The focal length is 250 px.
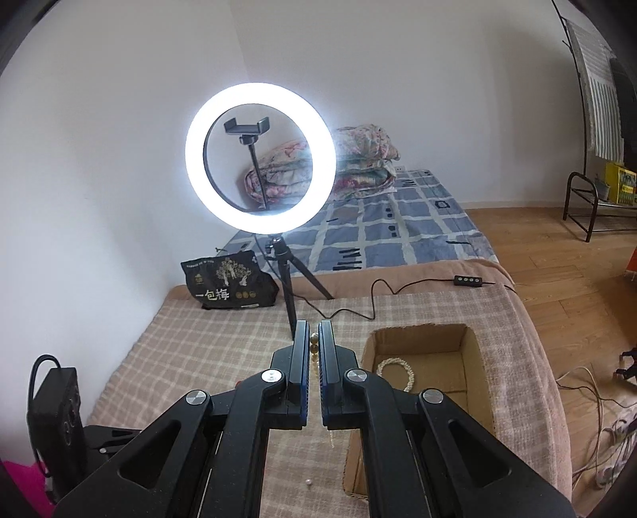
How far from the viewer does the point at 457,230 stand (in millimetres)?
679

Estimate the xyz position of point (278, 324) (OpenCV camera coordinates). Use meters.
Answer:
(-0.074, 0.129, 0.512)

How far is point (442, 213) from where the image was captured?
31.50 inches

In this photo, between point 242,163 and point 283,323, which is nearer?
point 283,323

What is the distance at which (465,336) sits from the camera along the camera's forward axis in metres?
0.317

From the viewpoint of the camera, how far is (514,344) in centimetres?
30.0

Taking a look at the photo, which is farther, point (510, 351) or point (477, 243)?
point (477, 243)

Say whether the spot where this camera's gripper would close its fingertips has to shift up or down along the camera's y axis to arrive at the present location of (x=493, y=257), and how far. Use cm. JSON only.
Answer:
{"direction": "up", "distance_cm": 5.6}

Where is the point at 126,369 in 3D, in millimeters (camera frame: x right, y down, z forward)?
(-487, 274, 454)

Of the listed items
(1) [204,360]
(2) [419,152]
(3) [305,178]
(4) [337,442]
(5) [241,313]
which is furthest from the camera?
(2) [419,152]

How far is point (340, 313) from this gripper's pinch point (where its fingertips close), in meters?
0.377

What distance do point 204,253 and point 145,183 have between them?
1.208 ft

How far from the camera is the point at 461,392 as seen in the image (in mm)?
276

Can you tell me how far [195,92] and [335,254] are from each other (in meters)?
0.940

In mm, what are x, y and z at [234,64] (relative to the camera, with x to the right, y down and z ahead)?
(-475, -1202, 1047)

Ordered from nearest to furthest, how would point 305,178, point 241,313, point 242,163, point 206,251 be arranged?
point 241,313, point 206,251, point 305,178, point 242,163

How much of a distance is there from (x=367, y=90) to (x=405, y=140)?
387 millimetres

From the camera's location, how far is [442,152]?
126.3cm

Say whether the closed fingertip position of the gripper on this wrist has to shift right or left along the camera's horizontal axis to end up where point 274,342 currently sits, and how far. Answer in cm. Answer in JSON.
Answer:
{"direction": "left", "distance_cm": 8.0}

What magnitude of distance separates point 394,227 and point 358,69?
107.3 cm

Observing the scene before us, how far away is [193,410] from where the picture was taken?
0.058m

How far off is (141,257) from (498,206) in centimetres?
199.0

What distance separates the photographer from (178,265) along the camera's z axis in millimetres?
761

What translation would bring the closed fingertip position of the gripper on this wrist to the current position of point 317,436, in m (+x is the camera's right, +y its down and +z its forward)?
(0.004, 0.210, 0.161)

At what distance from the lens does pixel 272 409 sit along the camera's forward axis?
2.68 inches

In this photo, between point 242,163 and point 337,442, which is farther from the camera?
point 242,163

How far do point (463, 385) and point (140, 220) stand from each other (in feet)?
2.887
